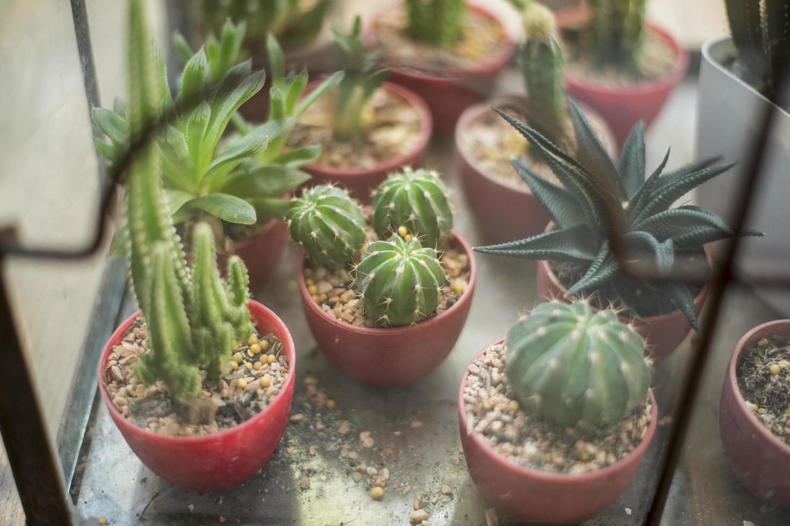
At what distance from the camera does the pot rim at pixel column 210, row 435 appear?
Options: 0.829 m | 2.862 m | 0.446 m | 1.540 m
0.446 m
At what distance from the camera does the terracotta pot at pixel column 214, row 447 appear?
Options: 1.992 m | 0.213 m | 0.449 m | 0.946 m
0.449 m
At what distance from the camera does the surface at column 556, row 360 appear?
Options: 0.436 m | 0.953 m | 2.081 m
0.436 m
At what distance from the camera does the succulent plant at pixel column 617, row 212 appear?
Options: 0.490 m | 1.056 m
0.490 m
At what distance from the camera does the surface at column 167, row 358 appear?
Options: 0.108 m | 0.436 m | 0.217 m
0.436 m
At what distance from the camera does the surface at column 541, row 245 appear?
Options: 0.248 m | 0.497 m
0.497 m
